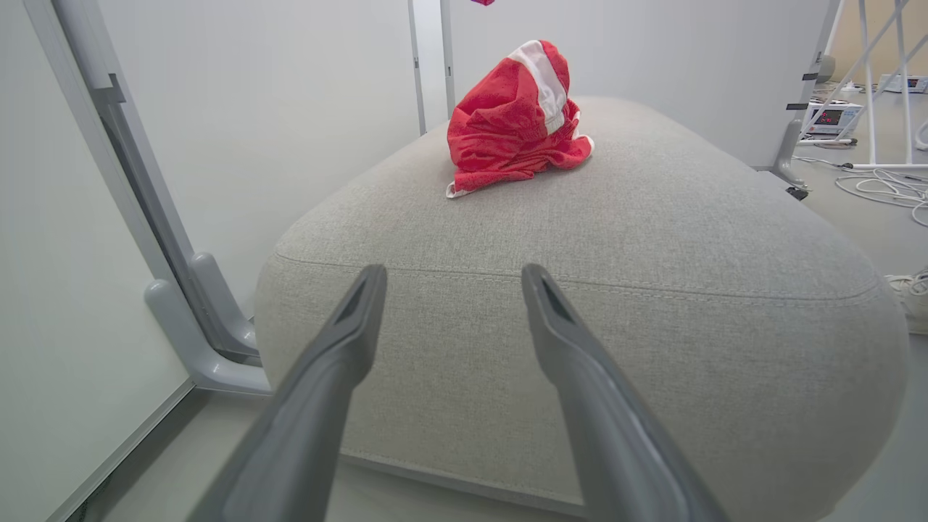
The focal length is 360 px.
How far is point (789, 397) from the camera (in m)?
0.220
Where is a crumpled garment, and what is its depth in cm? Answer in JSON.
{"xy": [515, 122], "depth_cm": 32.7}
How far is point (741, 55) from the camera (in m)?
1.104
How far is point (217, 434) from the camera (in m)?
0.534
